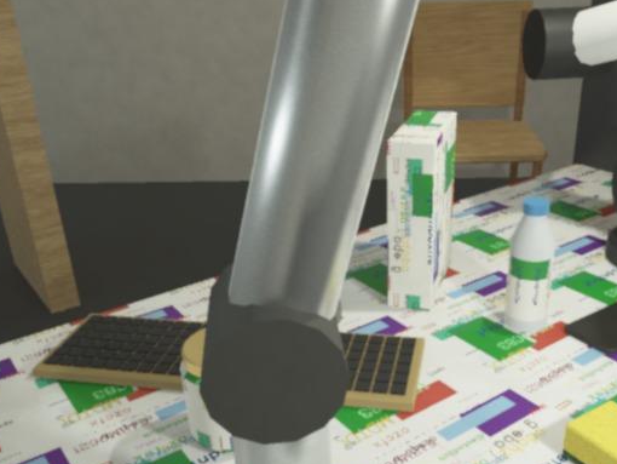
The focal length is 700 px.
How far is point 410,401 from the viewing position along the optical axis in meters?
0.70

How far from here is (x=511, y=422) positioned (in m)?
0.68

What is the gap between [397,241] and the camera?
0.88m

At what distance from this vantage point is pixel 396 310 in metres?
0.91

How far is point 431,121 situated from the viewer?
908mm

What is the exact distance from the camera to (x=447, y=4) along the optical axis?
90.73 inches

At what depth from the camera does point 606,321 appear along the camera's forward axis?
0.83m

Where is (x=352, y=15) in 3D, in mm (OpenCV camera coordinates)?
(23, -109, 361)

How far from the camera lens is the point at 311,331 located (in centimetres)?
41.1

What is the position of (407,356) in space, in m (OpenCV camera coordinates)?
(0.111, 0.140, 0.772)

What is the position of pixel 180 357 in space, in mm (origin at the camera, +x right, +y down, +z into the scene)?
(-145, 144, 798)

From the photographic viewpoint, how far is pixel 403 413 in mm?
704
